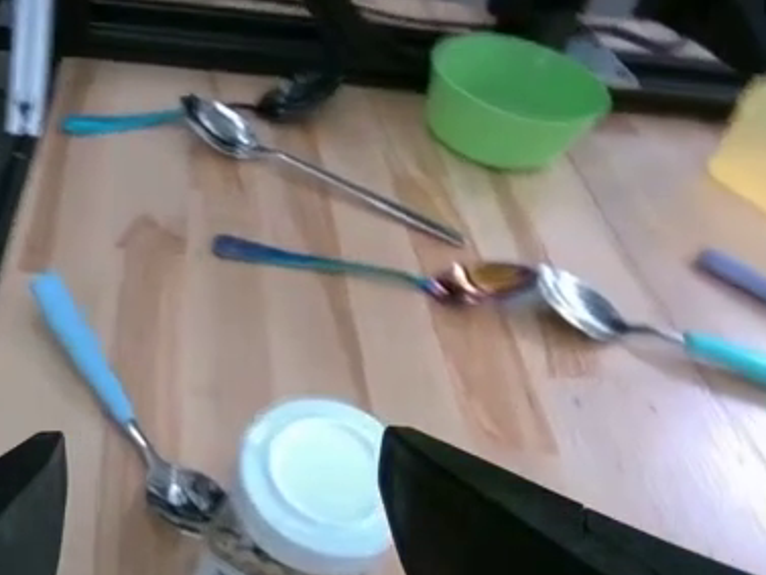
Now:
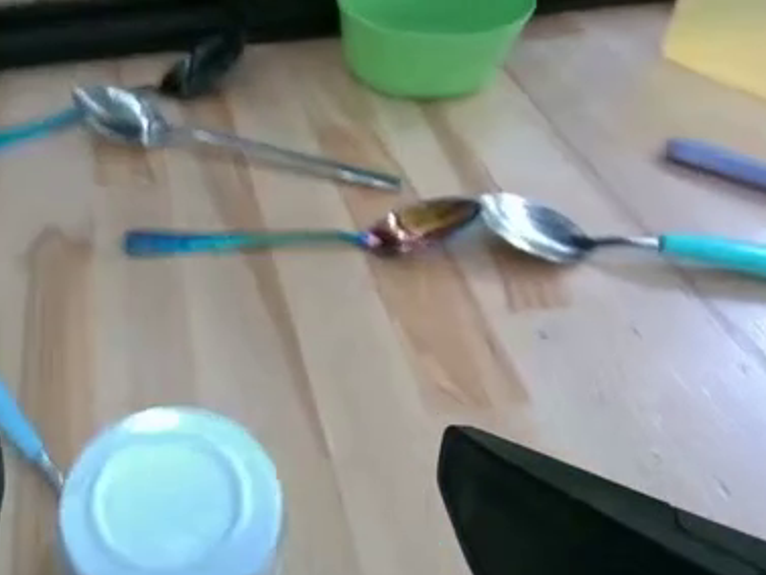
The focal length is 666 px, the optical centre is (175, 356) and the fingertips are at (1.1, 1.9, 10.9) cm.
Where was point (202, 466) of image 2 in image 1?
[355, 448]
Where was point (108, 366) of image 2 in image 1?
[194, 352]
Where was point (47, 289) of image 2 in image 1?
[142, 272]
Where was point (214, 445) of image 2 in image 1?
[364, 433]
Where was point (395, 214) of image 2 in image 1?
[462, 268]
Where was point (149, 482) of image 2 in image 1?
[317, 453]
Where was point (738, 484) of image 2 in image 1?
[723, 554]
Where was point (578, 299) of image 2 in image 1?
[609, 375]
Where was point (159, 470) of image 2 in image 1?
[324, 445]
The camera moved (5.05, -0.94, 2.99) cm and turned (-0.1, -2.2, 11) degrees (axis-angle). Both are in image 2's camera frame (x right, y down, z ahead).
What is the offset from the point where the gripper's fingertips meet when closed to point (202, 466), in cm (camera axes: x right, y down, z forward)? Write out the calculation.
Same point in image 1: (355, 448)
Lens distortion: small
With the camera's turn undone = (355, 448) rotated by (0.1, 2.2, -11) degrees = (397, 409)
Shift in x = 397 - 202 = 195 px
Pixels from centre = 397 - 175 = 222 px
Depth = (focal length * move right - pixels from centre * move ahead) / shift = (666 * 5.05 - 222 * 2.99) / 195 = (3363.3 - 663.78) / 195 = 2699.52 / 195 = 13.8 cm
Right of the camera = (x - centre x) * depth / focal length = (202 - 175) * 13.8 / 666 = 0.6 cm
Down from the camera = (y - centre y) * depth / focal length = (466 - 356) * 13.8 / 666 = 2.3 cm
Offset = (right, down, depth) - fingertips = (0.6, 2.3, 13.8) - (1.1, 1.9, 10.9) = (-0.5, 0.4, 2.9) cm
If I closed now, would that point be between the fingertips? no
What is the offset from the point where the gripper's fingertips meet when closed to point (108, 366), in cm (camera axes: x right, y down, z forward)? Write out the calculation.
Same point in image 1: (194, 352)
Lens distortion: small
With the camera's turn undone = (194, 352) rotated by (0.1, 2.2, -11) degrees = (218, 345)
Shift in x = 218 - 108 = 110 px
Pixels from centre = 218 - 175 = 43 px
Depth = (focal length * move right - pixels from centre * move ahead) / shift = (666 * 5.05 - 43 * 2.99) / 110 = (3363.3 - 128.57) / 110 = 3234.73 / 110 = 29.4 cm
Right of the camera = (x - centre x) * depth / focal length = (108 - 175) * 29.4 / 666 = -3.0 cm
Down from the camera = (y - centre y) * depth / focal length = (366 - 356) * 29.4 / 666 = 0.4 cm
Offset = (right, down, depth) - fingertips = (-3.0, 0.4, 29.4) - (1.1, 1.9, 10.9) = (-4.1, -1.5, 18.5) cm
If I closed now, would that point be between the fingertips? no
